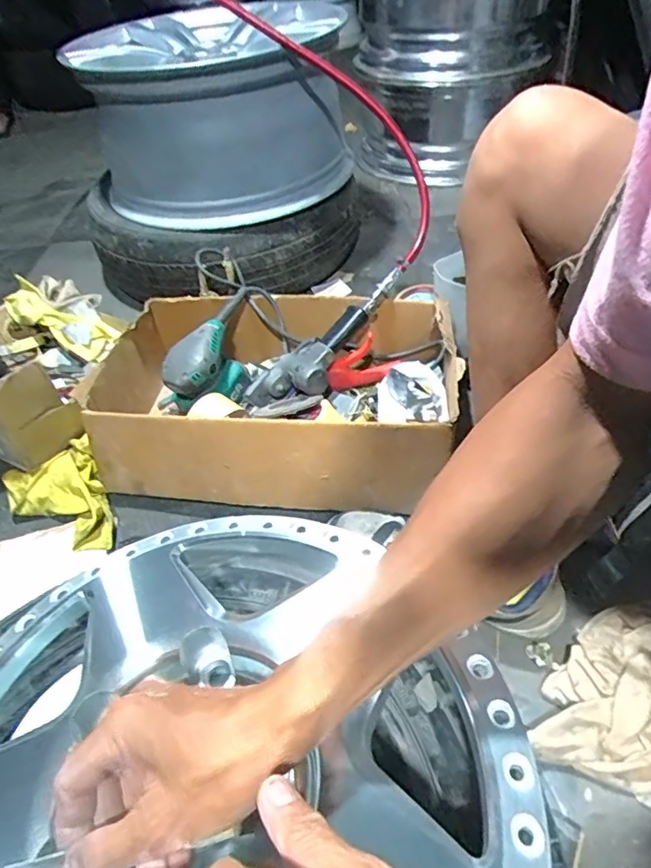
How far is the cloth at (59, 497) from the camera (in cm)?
75.1
